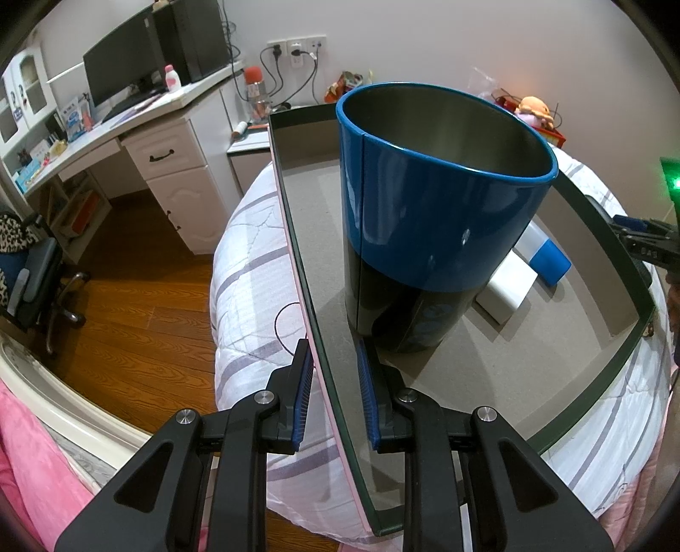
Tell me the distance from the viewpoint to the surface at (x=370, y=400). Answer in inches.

3.1 inches

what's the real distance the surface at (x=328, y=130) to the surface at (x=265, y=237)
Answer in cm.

12.2 centimeters

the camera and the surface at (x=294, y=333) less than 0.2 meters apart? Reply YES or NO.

YES

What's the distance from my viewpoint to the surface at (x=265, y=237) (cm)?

18.6 centimeters

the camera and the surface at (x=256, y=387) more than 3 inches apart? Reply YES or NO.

YES

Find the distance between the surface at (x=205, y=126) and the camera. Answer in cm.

66.2 centimeters

